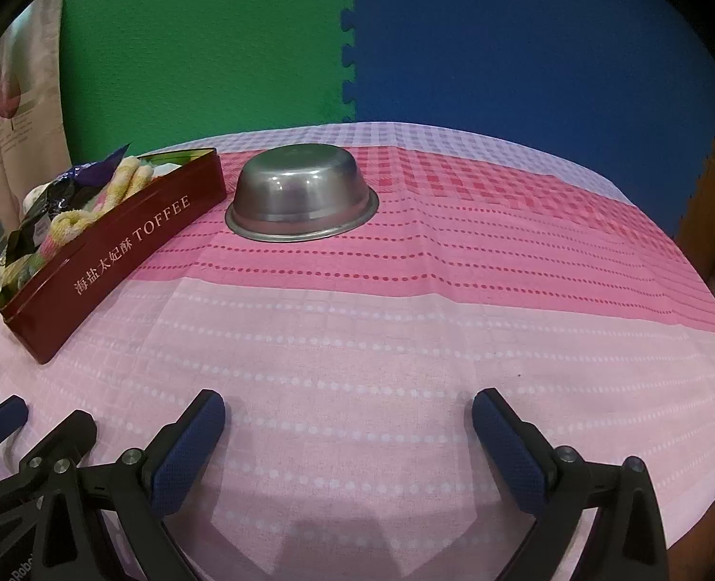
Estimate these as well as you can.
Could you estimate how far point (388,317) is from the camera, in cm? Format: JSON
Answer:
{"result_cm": 14.0}
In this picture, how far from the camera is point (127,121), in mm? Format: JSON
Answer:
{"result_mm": 449}
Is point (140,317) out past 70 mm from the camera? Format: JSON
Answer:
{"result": true}
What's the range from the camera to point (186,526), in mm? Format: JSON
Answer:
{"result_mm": 64}
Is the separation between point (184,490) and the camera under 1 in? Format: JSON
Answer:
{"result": false}
